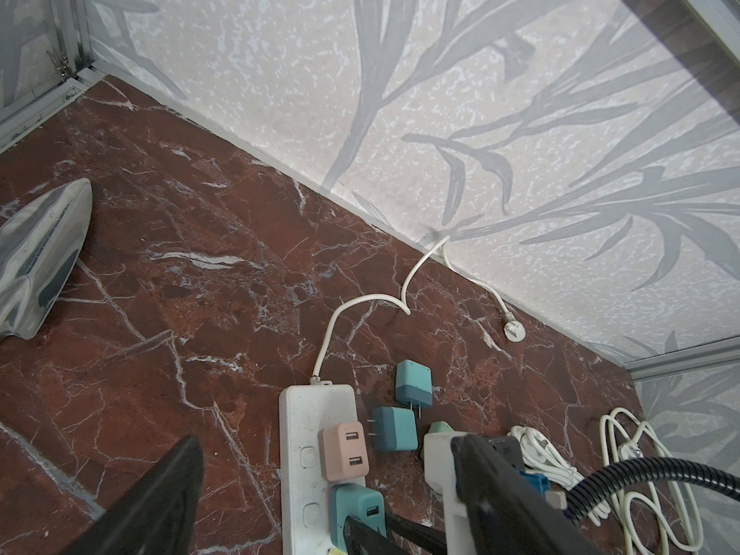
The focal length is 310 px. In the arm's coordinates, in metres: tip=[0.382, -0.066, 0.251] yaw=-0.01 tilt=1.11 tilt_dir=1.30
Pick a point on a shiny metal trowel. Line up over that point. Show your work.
Shiny metal trowel: at (19, 269)
Where the gripper would land: (205, 478)
Offset right in the image ≈ -0.186 m
Offset up in the image ≈ 0.141 m
Image right, in the arm's axes = (cos(yaw), sin(yaw)) = (cos(-0.01), sin(-0.01)) = (1.000, -0.010)
Image up, in the arm's axes = (-sin(yaw), cos(yaw)) = (0.010, 1.000)
Move = offset right × image right + offset up × image up = -0.186 × (1.000, -0.010) + 0.141 × (0.010, 1.000) = (-0.185, 0.143) m
Goal = tip + move = (0.382, -0.066) + (-0.185, 0.143) = (0.197, 0.077) m
Distance to move = √((-0.185)² + 0.143²) = 0.234 m
Already lined up (within 0.02 m)? 0.234 ≥ 0.02, so no
